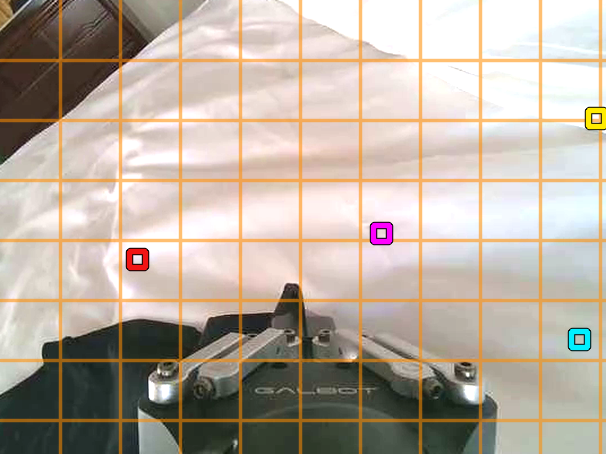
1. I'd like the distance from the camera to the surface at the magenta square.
The surface at the magenta square sits about 28.2cm away.
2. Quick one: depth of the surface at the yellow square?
Approximately 21.2cm.
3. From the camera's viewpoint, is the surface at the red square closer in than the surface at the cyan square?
nope
